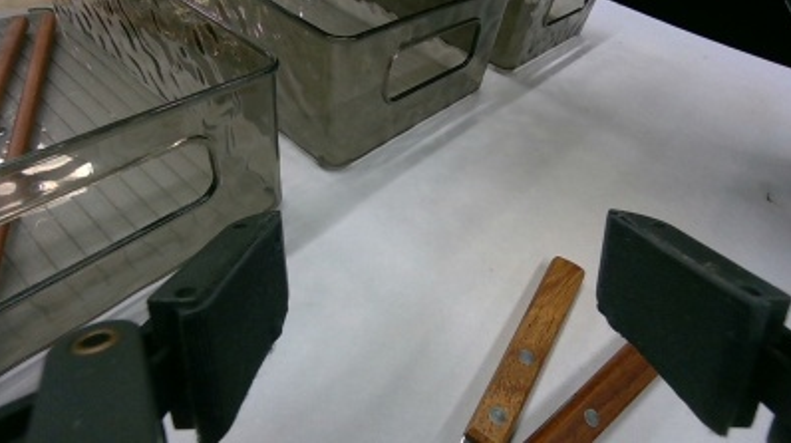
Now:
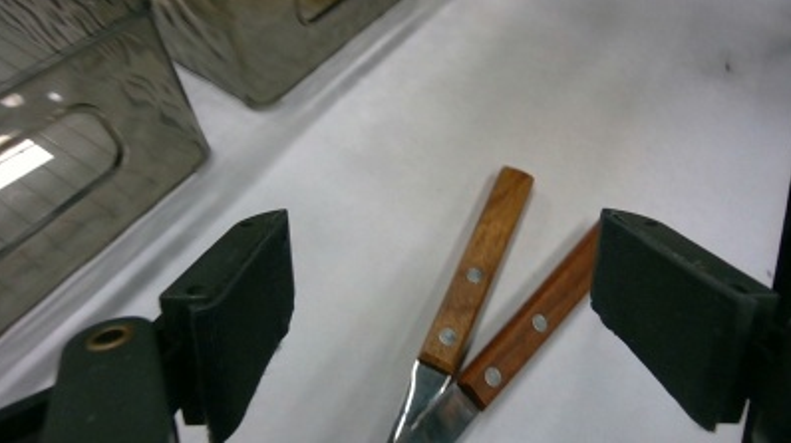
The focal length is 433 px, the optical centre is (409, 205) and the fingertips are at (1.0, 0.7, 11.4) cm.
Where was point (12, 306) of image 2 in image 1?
[79, 311]
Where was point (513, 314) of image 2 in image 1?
[564, 404]
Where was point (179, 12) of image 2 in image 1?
[283, 76]
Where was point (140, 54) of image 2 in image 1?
[249, 105]
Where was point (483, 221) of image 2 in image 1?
[536, 305]
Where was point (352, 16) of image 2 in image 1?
[425, 102]
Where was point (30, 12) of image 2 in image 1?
[153, 59]
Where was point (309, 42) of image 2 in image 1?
[385, 118]
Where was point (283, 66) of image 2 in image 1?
[359, 135]
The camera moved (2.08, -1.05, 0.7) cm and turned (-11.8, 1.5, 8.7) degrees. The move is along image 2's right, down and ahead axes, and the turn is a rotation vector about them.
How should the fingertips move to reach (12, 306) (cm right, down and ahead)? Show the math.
In image 1: (79, 311)
Lens distortion: small
Without the rotation = (79, 311) rotated by (11.8, -1.5, -8.7) degrees = (87, 269)
Shift in x = 87 - 12 = 75 px
Pixels from centre = 87 - 409 = -322 px
Depth = (focal length * move right - pixels from centre * move ahead) / shift = (433 * 2.08 - (-322) * 0.7) / 75 = (900.64 - (-225.4)) / 75 = 1126.04 / 75 = 15.0 cm
Right of the camera: about -13.9 cm
Down from the camera: about 3.6 cm
Offset = (right, down, depth) - fingertips = (-13.9, 3.6, 15.0) - (1.0, 0.7, 11.4) = (-14.9, 2.9, 3.6) cm
Would closing now pinch that exact spot? no
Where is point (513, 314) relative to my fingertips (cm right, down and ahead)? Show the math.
In image 1: (564, 404)
Lens distortion: small
Without the rotation = (564, 404) rotated by (11.8, -1.5, -8.7) degrees = (562, 281)
Shift in x = 562 - 513 = 49 px
Pixels from centre = 562 - 409 = 153 px
Depth = (focal length * move right - pixels from centre * move ahead) / shift = (433 * 2.08 - 153 * 0.7) / 49 = (900.64 - 107.1) / 49 = 793.54 / 49 = 16.2 cm
Right of the camera = (x - centre x) * depth / focal length = (513 - 409) * 16.2 / 433 = 3.9 cm
Down from the camera = (y - centre y) * depth / focal length = (314 - 205) * 16.2 / 433 = 4.1 cm
Offset = (right, down, depth) - fingertips = (3.9, 4.1, 16.2) - (1.0, 0.7, 11.4) = (2.9, 3.4, 4.8) cm
Would closing now pinch that exact spot? no
